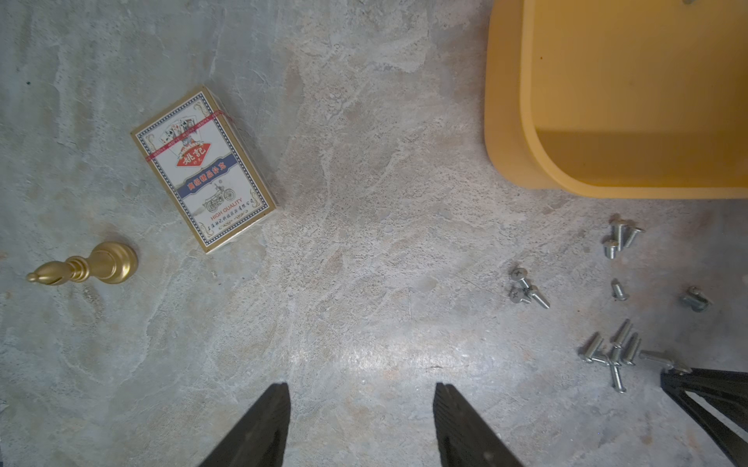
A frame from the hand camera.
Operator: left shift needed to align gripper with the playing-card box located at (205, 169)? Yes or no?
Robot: Yes
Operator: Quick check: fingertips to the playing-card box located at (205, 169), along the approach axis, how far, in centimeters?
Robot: 11.2 centimeters
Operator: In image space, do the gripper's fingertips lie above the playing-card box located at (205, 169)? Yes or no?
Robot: No
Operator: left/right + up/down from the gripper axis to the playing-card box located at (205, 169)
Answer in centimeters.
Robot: Left by 10.6 centimeters, up by 5.0 centimeters
